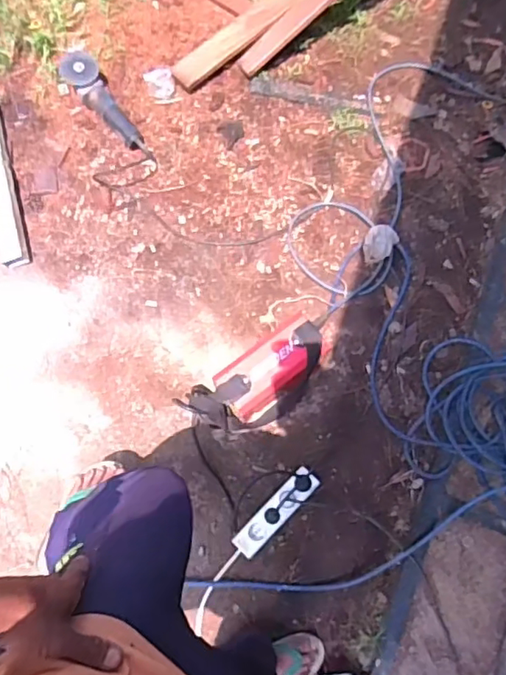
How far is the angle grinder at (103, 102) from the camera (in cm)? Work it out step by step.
Opposite edges: (59, 62), (151, 157)
Actual size ≈ 34.7 cm
Apparent size = √((151 - 59)² + (157 - 62)²) = 132 px
Focal length ≈ 570 px
Depth = focal length · actual size / apparent size = 570 · 34.7 / 132 = 149.8 cm
